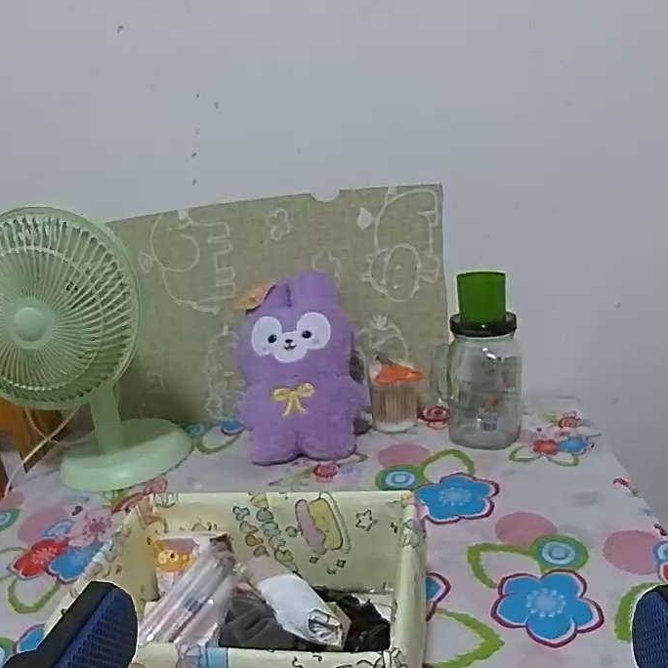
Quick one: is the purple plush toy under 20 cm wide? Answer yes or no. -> yes
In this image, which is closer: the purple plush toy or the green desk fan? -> The green desk fan is closer to the camera.
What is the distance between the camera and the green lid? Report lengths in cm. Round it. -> 60 cm or so.
